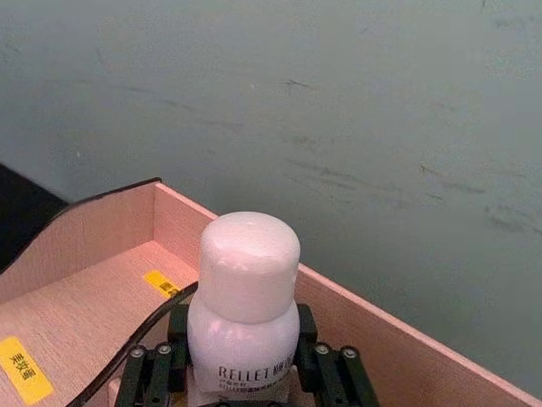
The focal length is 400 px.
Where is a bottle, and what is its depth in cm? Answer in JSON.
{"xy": [243, 314], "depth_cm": 12.7}
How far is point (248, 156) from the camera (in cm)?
34.7
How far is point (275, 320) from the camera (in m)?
0.132
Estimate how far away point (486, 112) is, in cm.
23.3
